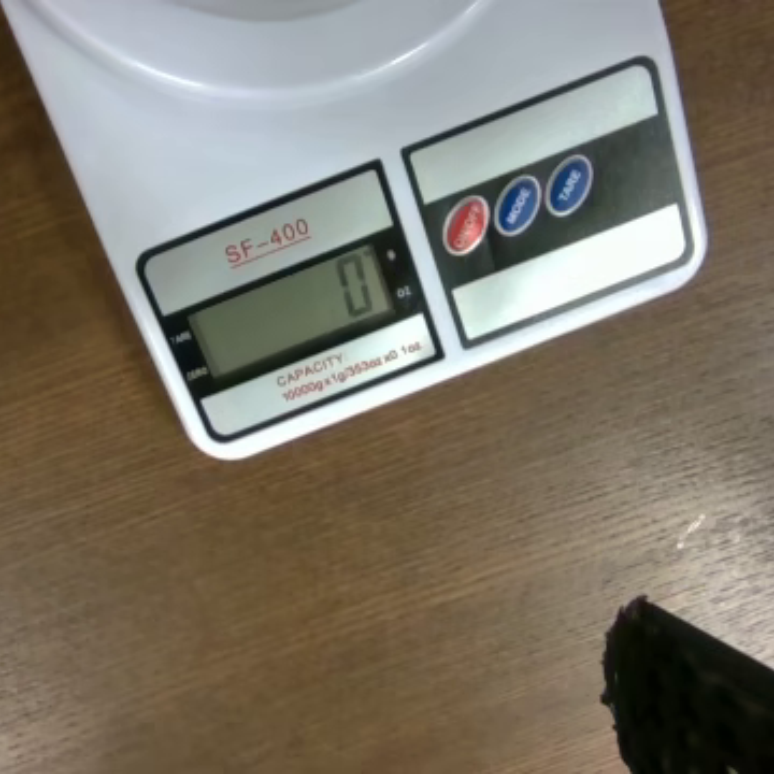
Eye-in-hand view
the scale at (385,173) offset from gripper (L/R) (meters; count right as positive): +0.024
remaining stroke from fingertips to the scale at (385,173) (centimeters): 11.4
